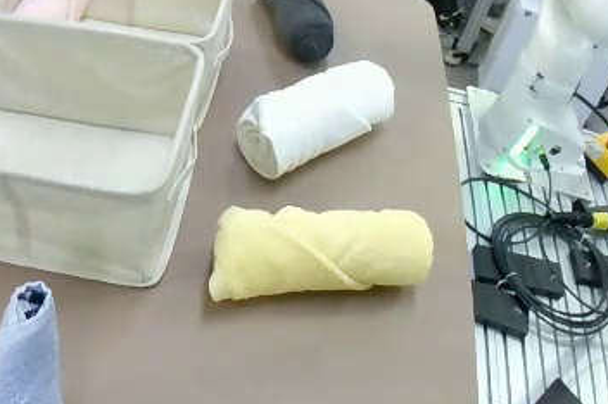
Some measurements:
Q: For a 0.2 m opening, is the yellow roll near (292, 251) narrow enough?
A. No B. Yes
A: B
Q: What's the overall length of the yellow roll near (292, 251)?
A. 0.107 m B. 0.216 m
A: B
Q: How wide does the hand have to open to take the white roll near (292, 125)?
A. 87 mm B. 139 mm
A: A
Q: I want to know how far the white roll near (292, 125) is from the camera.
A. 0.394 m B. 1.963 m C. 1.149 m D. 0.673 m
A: D
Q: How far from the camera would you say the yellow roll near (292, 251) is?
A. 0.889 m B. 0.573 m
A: B
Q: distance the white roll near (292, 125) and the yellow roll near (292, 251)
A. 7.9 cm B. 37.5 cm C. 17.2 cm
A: C
